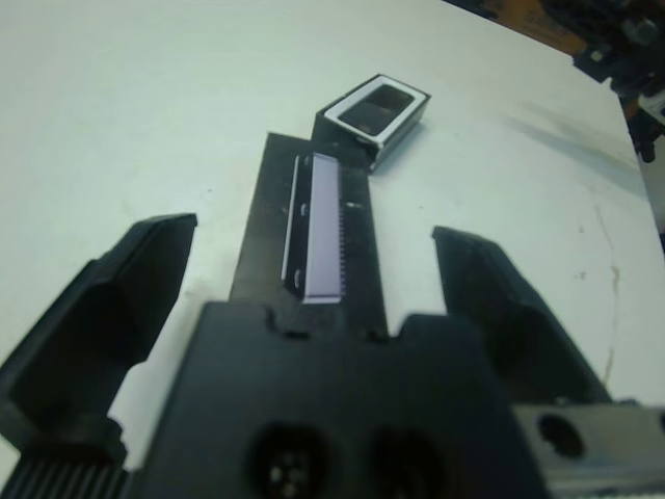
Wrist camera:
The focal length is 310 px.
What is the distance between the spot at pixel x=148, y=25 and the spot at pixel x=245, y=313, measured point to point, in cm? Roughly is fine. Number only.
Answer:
35
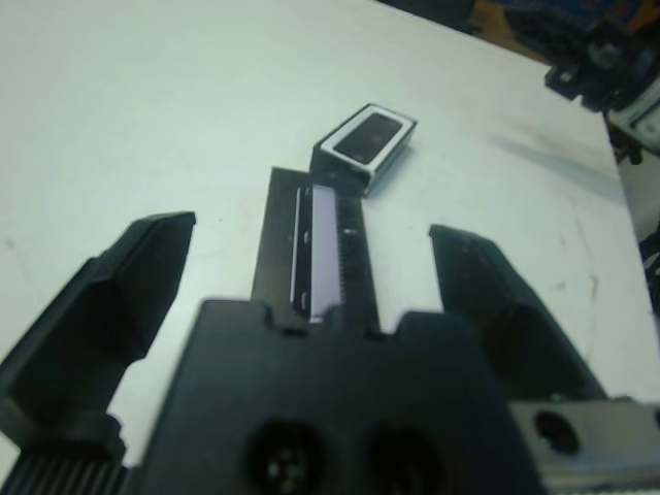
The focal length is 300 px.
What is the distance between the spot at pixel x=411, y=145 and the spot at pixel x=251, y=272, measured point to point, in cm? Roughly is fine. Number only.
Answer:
21
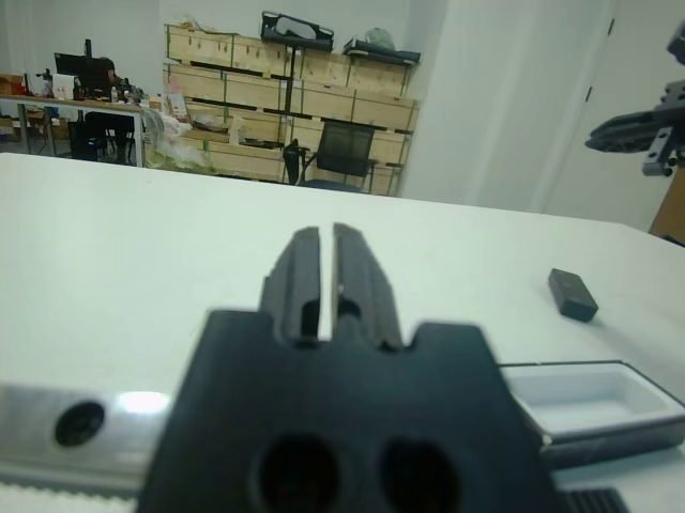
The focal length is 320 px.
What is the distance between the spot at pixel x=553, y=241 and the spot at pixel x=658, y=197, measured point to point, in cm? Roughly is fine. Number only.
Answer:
216
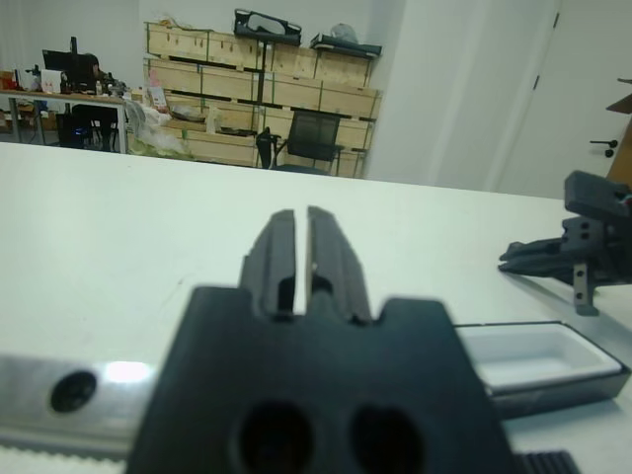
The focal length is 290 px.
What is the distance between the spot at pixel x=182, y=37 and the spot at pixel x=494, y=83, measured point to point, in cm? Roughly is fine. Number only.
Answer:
257
